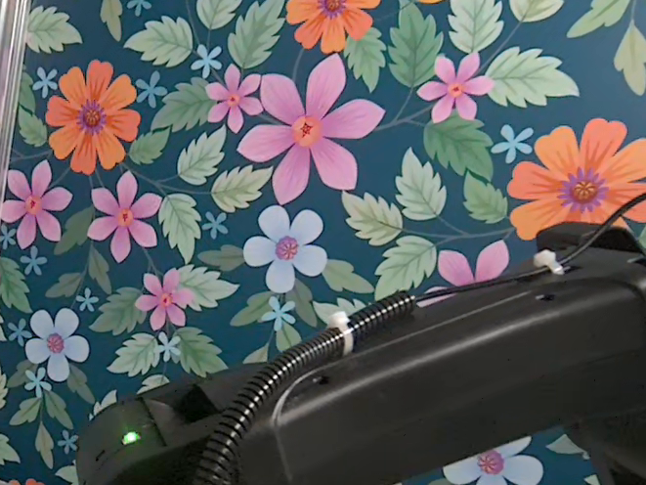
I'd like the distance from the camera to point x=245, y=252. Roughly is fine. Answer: 77 cm
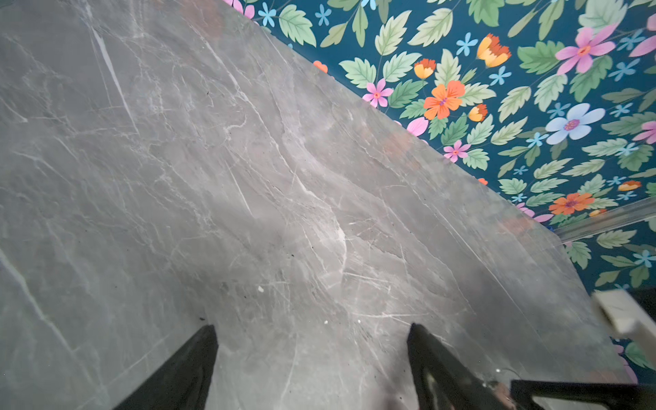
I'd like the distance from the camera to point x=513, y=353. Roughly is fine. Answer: 33 cm
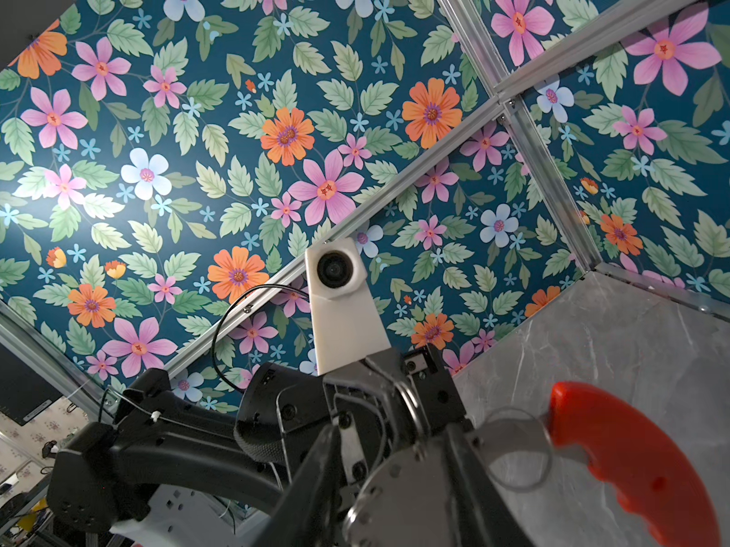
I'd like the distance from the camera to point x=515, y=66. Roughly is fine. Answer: 51 cm
